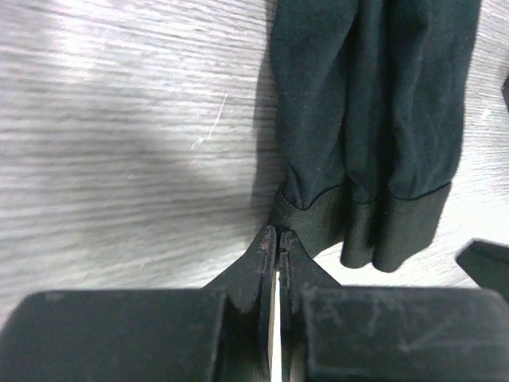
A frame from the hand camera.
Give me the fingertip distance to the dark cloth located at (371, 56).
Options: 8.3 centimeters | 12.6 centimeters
8.3 centimeters
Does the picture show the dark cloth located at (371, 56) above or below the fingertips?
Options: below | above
above
